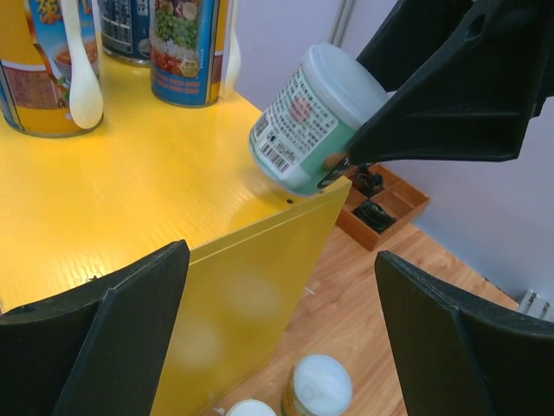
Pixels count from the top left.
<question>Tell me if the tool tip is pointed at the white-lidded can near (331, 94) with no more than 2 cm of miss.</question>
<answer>no</answer>
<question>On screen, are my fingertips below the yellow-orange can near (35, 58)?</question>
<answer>Yes.</answer>
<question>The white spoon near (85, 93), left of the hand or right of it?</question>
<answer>That's left.</answer>
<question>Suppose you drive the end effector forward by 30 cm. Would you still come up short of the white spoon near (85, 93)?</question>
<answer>no</answer>
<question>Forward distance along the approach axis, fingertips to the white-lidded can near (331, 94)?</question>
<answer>7 cm.</answer>
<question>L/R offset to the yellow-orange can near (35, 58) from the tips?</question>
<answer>15 cm to the left, roughly.</answer>
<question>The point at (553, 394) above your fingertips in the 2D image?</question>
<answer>No.</answer>
